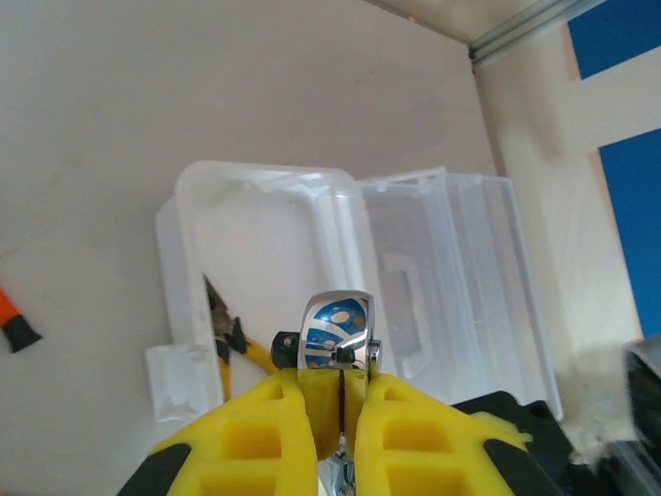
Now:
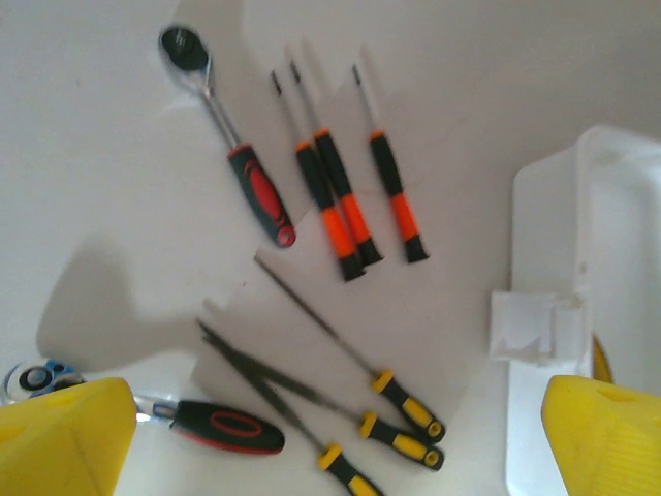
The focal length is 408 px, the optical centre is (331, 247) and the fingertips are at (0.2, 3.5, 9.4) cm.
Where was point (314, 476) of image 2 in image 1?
out of view
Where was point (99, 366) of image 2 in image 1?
out of view
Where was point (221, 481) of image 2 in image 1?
out of view
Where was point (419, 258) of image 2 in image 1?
[30, 342]
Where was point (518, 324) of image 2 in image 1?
[177, 377]
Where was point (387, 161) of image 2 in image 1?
out of view
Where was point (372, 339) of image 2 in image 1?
out of view
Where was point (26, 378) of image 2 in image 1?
out of view
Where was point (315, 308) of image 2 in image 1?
out of view
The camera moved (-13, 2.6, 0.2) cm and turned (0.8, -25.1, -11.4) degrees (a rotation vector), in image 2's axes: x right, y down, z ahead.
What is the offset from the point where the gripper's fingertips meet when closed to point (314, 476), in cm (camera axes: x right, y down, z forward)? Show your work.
Same point in image 1: out of view, so can't triangulate
Depth by eye ≈ 25.5 cm
Right of the camera ≈ -1.1 cm
Down from the camera ≈ 14.5 cm
From the fingertips = (right, down, depth) - fingertips = (-1.1, 14.5, 25.5) - (0.2, 3.5, 9.4) = (-1.3, 11.0, 16.1) cm
Would the fingertips close on that exact spot? no
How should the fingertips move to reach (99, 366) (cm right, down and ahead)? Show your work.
Same point in image 1: out of view, so can't triangulate
Depth by eye ≈ 22.6 cm
Right of the camera ≈ -13.0 cm
Down from the camera ≈ 6.7 cm
From the fingertips = (right, down, depth) - fingertips = (-13.0, 6.7, 22.6) - (0.2, 3.5, 9.4) = (-13.2, 3.2, 13.2) cm
Would the fingertips close on that exact spot? no
